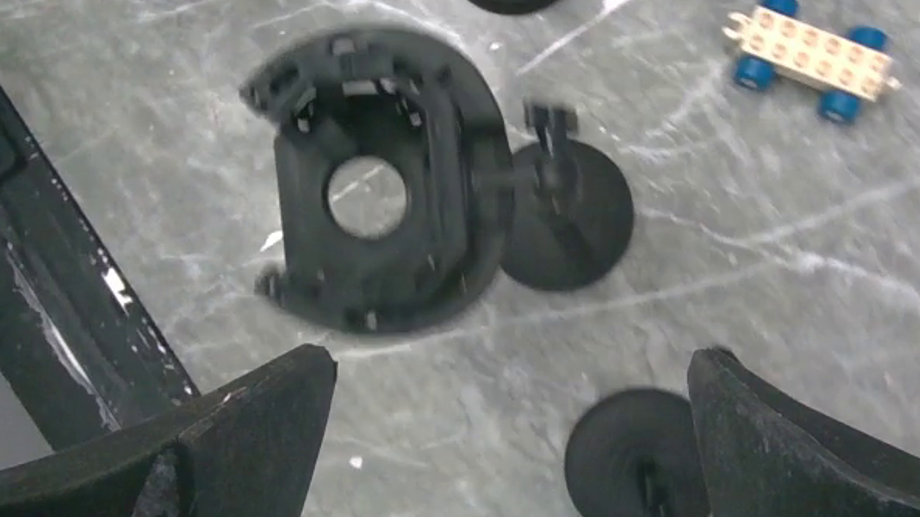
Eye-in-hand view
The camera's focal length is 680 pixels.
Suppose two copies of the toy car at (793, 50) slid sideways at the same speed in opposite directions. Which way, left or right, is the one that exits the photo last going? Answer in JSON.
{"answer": "left"}
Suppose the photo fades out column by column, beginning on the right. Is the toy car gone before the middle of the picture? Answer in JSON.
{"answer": "yes"}
